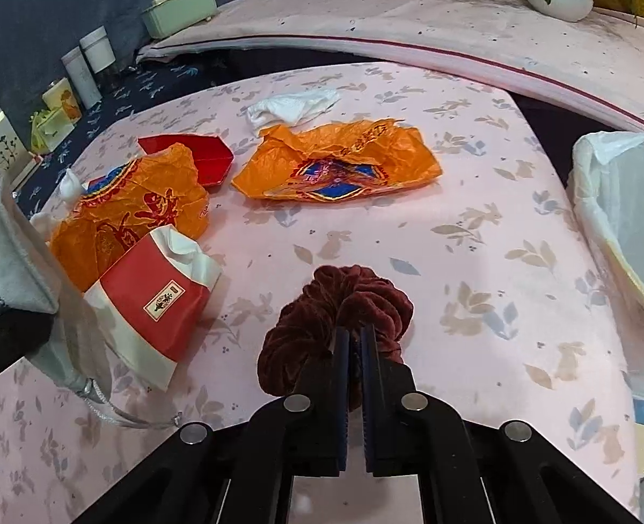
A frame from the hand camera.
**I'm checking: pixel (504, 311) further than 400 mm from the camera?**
Nope.

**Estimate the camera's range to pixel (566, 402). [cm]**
Approx. 12.8 cm.

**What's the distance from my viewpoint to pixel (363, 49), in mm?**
Approx. 383 mm.

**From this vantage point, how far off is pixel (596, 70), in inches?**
Approx. 10.2 in.

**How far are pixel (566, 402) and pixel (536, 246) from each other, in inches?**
Approx. 4.1 in.

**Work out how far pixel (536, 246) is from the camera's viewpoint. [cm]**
Approx. 18.4 cm.

